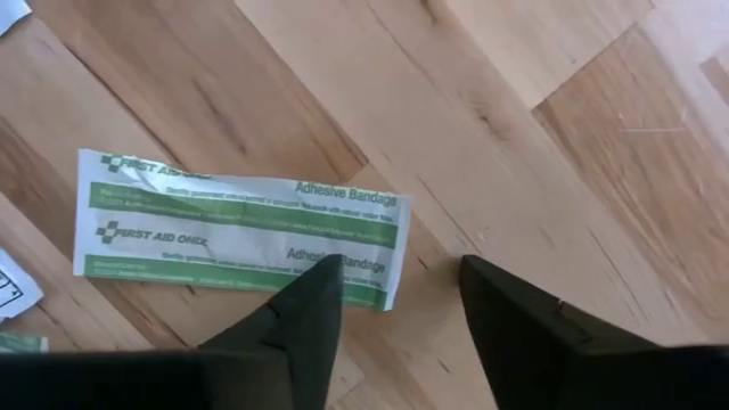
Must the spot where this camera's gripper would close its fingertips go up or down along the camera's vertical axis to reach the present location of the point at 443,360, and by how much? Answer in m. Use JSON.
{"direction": "down", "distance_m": 0.021}

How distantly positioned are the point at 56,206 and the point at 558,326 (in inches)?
4.30

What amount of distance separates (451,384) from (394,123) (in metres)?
0.067

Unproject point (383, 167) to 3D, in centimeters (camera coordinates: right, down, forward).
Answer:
(0.3, -0.9, 8.6)

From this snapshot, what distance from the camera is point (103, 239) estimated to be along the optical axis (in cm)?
8.2

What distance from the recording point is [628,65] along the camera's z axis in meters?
0.083

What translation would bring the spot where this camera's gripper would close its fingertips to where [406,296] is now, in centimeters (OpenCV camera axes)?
(-0.2, 0.4, -1.8)

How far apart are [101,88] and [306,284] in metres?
0.064

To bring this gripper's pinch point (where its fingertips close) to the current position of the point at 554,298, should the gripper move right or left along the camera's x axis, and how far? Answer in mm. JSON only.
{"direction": "right", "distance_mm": 27}

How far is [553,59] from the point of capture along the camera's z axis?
0.272 ft

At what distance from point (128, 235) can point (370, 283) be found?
5.6 cm

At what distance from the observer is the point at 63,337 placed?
0.087 m

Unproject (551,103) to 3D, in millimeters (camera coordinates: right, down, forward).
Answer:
(41, -23, 84)

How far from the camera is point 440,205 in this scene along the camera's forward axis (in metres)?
0.087

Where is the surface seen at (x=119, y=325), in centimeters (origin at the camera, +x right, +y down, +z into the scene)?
(-5.9, 2.8, 8.6)

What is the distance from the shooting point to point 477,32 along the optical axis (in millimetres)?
82

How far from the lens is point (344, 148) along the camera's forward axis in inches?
3.35

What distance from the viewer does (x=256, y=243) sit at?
8.6 centimetres

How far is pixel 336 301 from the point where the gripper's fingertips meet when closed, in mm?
28

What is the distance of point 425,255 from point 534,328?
3.0cm

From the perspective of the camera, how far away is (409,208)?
0.088 metres

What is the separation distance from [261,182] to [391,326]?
0.155ft
